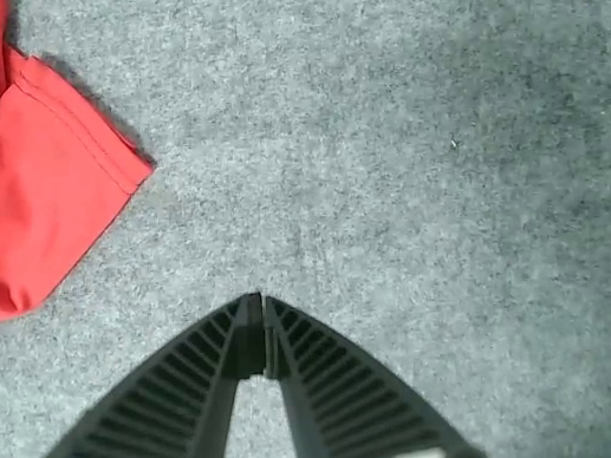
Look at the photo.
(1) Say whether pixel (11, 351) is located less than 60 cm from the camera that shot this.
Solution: yes
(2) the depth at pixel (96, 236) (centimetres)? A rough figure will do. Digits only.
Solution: 29
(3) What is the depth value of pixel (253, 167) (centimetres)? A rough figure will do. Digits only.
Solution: 28
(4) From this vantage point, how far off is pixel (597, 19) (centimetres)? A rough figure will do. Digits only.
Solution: 25
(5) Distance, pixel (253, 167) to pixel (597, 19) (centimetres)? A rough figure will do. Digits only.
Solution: 18
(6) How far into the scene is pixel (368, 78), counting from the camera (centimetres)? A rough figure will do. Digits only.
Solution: 27
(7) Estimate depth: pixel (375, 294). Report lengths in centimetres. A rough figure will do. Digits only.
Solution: 27
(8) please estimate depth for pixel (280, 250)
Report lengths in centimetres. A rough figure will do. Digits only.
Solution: 28
